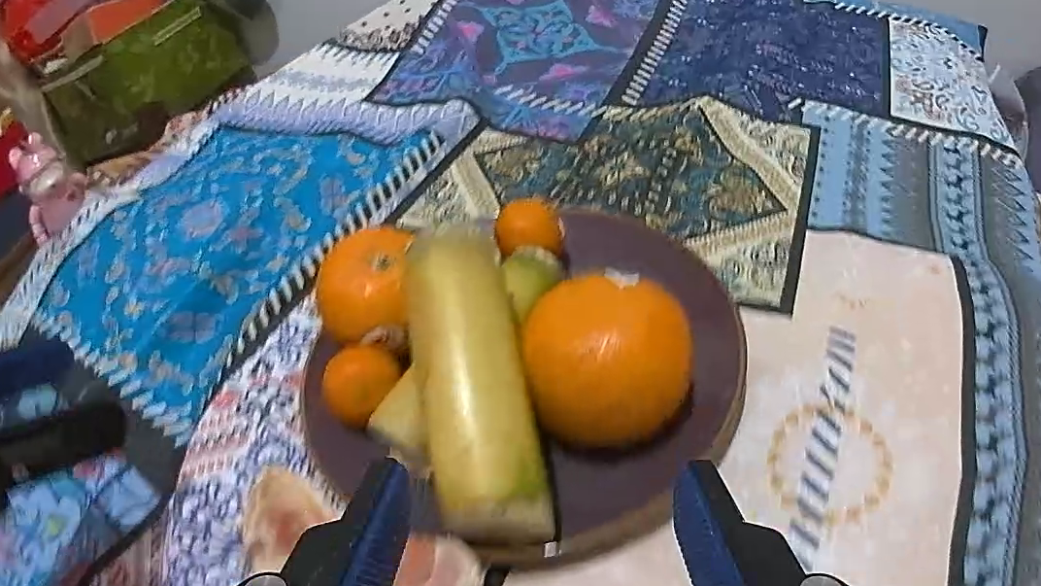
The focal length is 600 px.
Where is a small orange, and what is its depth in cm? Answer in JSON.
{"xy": [358, 375], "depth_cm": 23.4}
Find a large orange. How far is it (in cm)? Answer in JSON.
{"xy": [606, 345], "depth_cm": 20.0}
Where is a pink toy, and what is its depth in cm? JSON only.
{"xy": [56, 191], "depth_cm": 70.9}
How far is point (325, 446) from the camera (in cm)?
23.3
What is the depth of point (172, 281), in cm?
32.4
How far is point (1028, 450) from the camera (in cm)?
19.1
